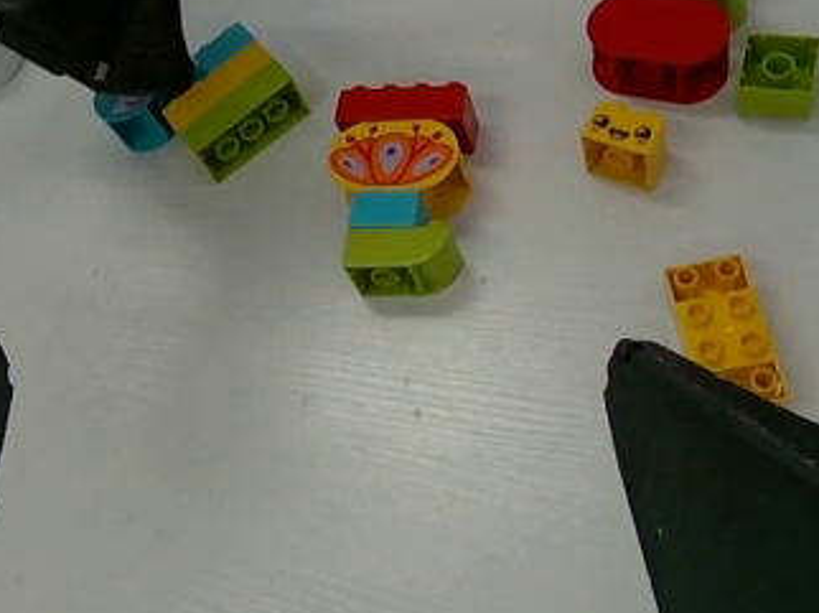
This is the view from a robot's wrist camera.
Input: If you listed the objects in the order a Hebrew reader scans a line, which comes last, the small yellow face cube at [624, 141] or the blue brick at [398, 209]?
Output: the blue brick
Input: If you stuck a marker halfway between the small yellow face cube at [624, 141] and the blue brick at [398, 209], which side of the marker would the small yellow face cube at [624, 141] be on, right or left?
Output: right
